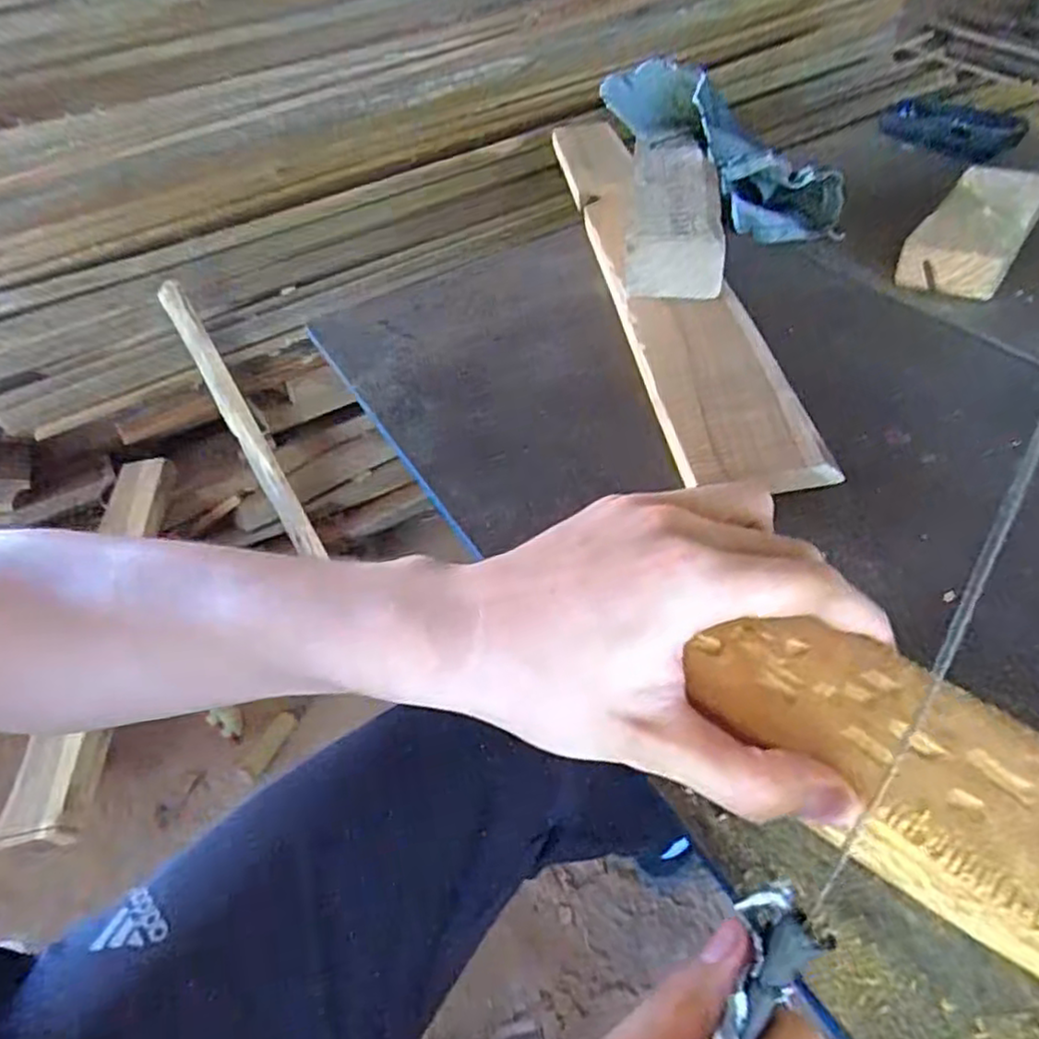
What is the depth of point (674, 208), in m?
0.45
